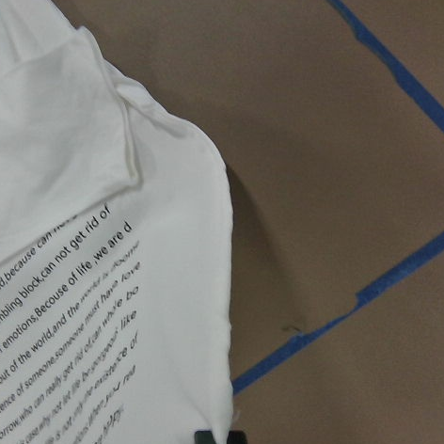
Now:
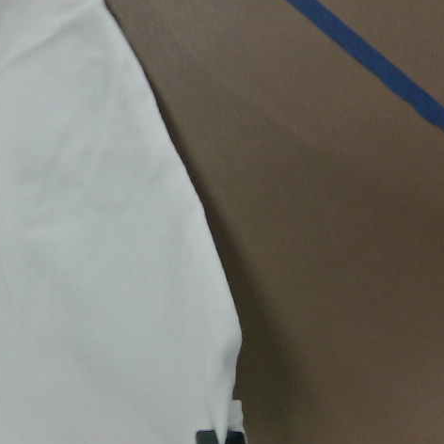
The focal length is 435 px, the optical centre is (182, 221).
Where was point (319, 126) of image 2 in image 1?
out of view
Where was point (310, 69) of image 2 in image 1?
out of view
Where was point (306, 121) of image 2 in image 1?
out of view
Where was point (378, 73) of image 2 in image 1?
out of view
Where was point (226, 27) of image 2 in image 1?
out of view
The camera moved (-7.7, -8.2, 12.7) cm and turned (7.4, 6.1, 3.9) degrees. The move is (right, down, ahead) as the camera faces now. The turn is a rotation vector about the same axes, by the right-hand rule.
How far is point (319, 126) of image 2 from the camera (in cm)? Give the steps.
Match in image 1: out of view, so can't triangulate
Depth ≈ 22.3 cm
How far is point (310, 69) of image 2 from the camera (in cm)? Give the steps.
Match in image 1: out of view, so can't triangulate
Depth ≈ 22.5 cm
